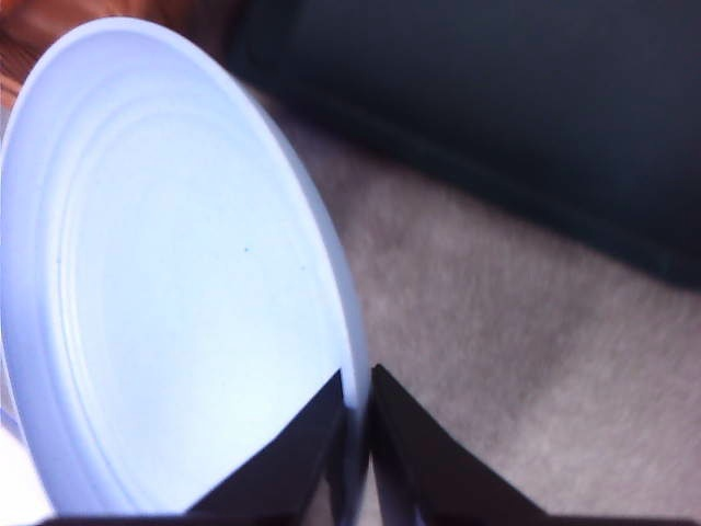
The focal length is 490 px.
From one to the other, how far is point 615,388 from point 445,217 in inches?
3.92

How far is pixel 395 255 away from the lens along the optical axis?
23.3 centimetres

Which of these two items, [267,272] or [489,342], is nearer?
[267,272]

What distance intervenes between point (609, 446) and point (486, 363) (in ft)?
0.184

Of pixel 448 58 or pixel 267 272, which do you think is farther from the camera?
pixel 448 58

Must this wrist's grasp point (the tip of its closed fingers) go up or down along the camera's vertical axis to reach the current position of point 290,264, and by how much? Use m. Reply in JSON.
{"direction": "up", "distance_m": 0.029}

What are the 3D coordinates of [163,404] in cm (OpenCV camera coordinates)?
(-7.1, 5.2, 18.0)

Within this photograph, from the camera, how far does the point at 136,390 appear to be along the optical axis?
7.55 inches

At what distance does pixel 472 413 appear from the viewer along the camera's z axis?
0.216 m

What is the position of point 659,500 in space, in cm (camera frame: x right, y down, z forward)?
(11.7, 9.3, 19.2)

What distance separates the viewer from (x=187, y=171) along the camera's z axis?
150 mm

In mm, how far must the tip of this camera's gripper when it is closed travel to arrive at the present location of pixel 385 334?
109

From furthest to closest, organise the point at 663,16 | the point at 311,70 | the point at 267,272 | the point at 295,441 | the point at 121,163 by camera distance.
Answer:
the point at 311,70 → the point at 663,16 → the point at 121,163 → the point at 267,272 → the point at 295,441

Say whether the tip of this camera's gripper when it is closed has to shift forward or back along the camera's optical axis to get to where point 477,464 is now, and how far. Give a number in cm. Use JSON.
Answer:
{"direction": "back", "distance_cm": 4.7}

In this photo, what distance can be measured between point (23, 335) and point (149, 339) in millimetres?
77

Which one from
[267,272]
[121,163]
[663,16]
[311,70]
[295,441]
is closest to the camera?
[295,441]

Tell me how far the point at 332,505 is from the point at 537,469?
147mm

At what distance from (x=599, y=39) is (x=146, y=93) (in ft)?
0.595

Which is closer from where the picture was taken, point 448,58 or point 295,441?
point 295,441

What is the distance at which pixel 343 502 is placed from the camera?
0.096 meters

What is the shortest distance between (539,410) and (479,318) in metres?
0.045

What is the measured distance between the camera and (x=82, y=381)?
21.3 centimetres

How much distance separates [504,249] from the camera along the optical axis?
0.716ft

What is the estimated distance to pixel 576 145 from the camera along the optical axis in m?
0.210

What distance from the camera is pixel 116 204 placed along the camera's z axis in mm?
181

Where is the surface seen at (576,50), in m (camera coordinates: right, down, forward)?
(0.093, -0.090, 0.212)

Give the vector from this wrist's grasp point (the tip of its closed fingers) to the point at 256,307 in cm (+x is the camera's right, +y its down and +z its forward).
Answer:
(-3.0, -1.7, 1.8)
